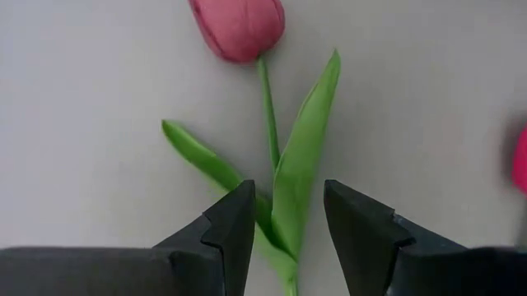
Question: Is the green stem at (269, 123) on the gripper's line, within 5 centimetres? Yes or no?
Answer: Yes

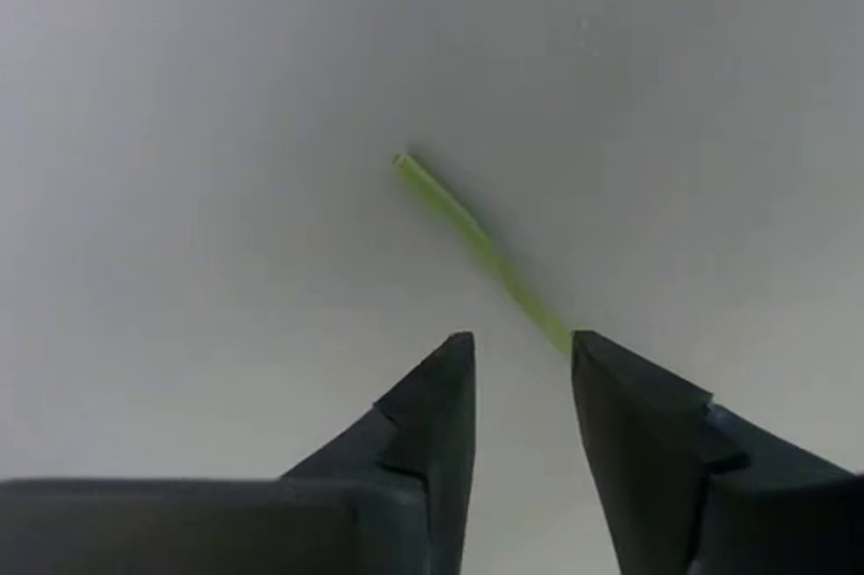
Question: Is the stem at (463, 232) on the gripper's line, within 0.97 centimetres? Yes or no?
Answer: No

